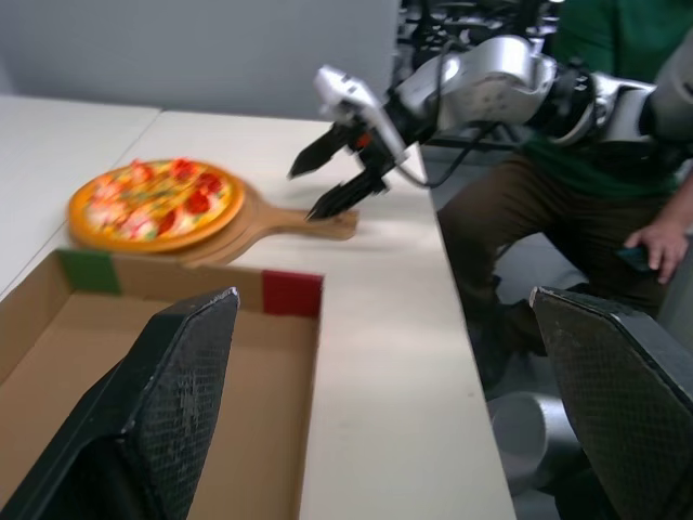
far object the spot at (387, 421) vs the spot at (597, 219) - The spot at (597, 219)
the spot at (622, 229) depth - 89.2 cm
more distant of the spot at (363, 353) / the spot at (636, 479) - The spot at (363, 353)
